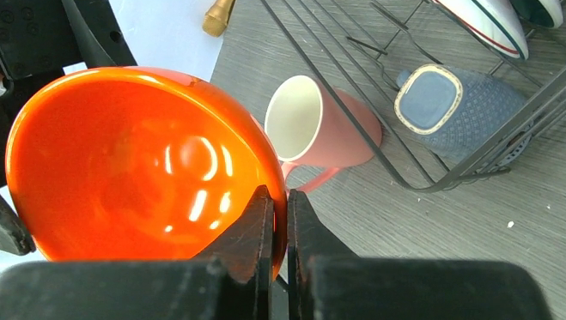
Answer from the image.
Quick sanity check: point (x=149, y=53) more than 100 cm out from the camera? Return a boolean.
false
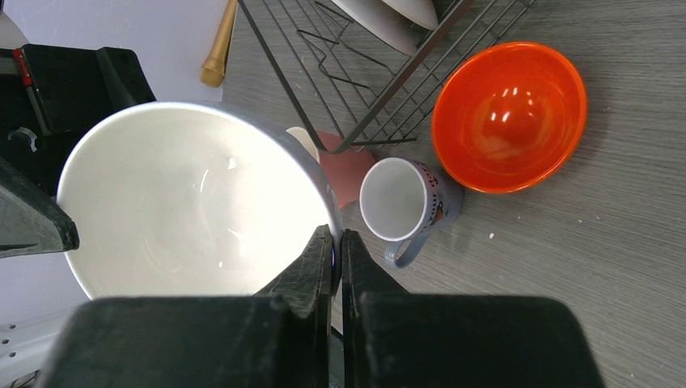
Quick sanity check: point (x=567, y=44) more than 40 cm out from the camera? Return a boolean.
false
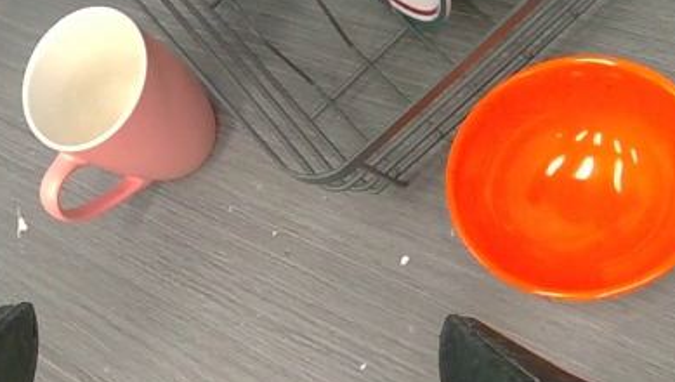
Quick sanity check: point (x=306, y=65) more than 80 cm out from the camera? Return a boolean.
false
